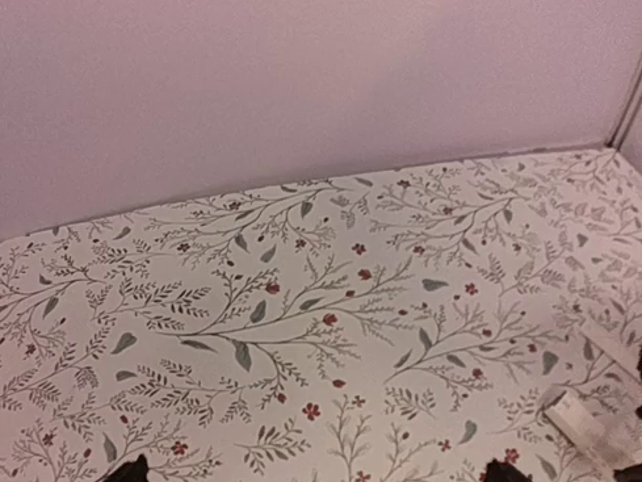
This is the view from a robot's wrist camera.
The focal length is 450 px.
| depth of the spot at (x=242, y=406) | 395 millimetres |
| camera-to-spot at (x=25, y=122) distance | 432 millimetres |
| the spot at (x=310, y=338) camera range | 449 millimetres |
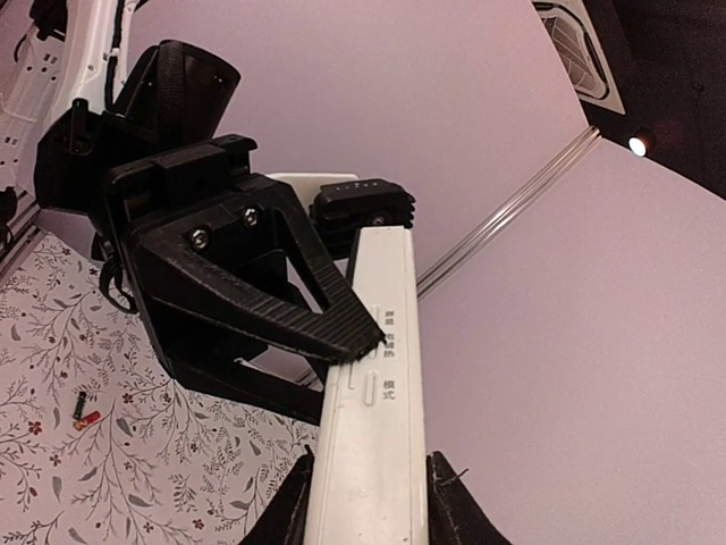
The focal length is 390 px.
| depth of the spot at (x=518, y=442) | 551 millimetres |
| camera-to-spot at (x=243, y=130) distance | 597 millimetres |
| the spot at (x=611, y=249) camera range | 621 millimetres |
